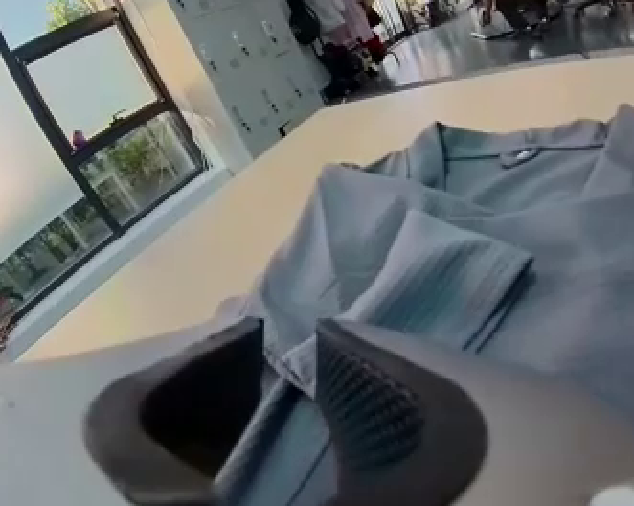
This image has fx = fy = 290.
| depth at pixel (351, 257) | 22 centimetres |
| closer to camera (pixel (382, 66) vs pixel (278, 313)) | pixel (278, 313) |
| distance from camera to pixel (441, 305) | 16 centimetres |
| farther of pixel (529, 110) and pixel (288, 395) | pixel (529, 110) |
